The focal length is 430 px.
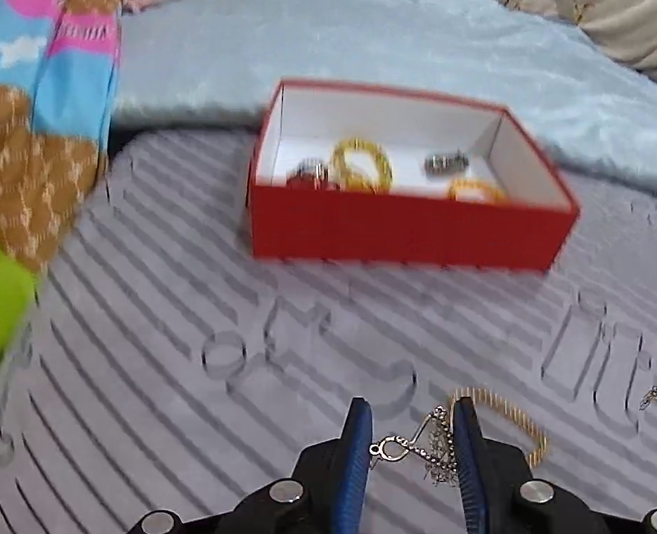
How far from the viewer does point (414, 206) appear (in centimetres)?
26.7

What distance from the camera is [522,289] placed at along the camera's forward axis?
29.6cm

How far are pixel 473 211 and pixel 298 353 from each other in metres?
0.14

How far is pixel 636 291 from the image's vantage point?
1.000 ft

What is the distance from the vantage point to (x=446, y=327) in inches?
10.51

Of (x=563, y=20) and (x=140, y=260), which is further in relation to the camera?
(x=563, y=20)

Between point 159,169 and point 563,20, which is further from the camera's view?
point 563,20

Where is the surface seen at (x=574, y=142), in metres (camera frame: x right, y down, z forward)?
(0.286, -0.155, 0.441)

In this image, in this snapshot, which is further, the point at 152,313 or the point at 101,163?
the point at 101,163

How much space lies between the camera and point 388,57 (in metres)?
0.55

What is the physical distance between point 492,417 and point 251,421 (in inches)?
5.28

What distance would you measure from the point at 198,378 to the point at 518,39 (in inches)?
37.24

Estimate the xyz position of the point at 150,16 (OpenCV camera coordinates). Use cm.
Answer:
(-35.5, -46.6, 66.6)

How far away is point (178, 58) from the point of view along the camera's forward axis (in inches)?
19.13

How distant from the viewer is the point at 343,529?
7.2 centimetres

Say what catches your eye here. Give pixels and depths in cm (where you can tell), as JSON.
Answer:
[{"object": "silver dangling earring", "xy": [410, 449]}, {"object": "light blue blanket", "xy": [410, 37], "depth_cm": 66.3}, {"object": "gold chain bracelet", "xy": [511, 414]}, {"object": "open red box", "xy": [410, 230], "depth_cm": 28.1}, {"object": "grey striped mat", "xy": [199, 297], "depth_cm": 27.0}]

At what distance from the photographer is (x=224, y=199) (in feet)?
1.13

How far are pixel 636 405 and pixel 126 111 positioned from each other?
0.52 meters
